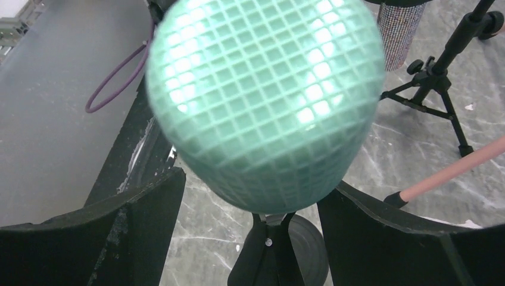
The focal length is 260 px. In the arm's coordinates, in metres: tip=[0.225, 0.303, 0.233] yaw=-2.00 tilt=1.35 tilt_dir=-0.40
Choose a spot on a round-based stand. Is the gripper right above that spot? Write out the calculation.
Round-based stand: at (283, 257)
Going straight down, the gripper lands at: (275, 231)
Offset right in the image ≈ 0.018 m
Offset up in the image ≈ -0.044 m
Image right, in the arm's axes = (cos(yaw), sin(yaw)) = (cos(-2.00), sin(-2.00)) = (-0.416, -0.909)
Image up, in the arm's axes = (-sin(yaw), cos(yaw)) = (0.909, -0.416)
Move = offset right · image right + offset up · image up = 0.018 · (-0.416, -0.909) + (-0.044) · (0.909, -0.416) = (-0.047, 0.002) m
New position = tip + move = (0.225, 0.303) + (-0.047, 0.002) = (0.178, 0.305) m
Length of the move = √((-0.047)² + 0.002²) = 0.047 m
Lined up (within 0.02 m)? 0.047 ≥ 0.02, so no
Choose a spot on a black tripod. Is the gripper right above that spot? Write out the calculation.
Black tripod: at (430, 80)
Going straight down, the gripper lands at: (275, 231)
Offset right in the image ≈ 0.207 m
Offset up in the image ≈ 0.166 m
Image right, in the arm's axes = (cos(yaw), sin(yaw)) = (cos(-2.00), sin(-2.00)) = (-0.416, -0.909)
Image up, in the arm's axes = (-sin(yaw), cos(yaw)) = (0.909, -0.416)
Move = offset right · image right + offset up · image up = 0.207 · (-0.416, -0.909) + 0.166 · (0.909, -0.416) = (0.065, -0.257) m
New position = tip + move = (0.225, 0.303) + (0.065, -0.257) = (0.290, 0.046) m
Length of the move = √(0.065² + (-0.257)²) = 0.265 m
Lined up (within 0.02 m)? 0.265 ≥ 0.02, so no
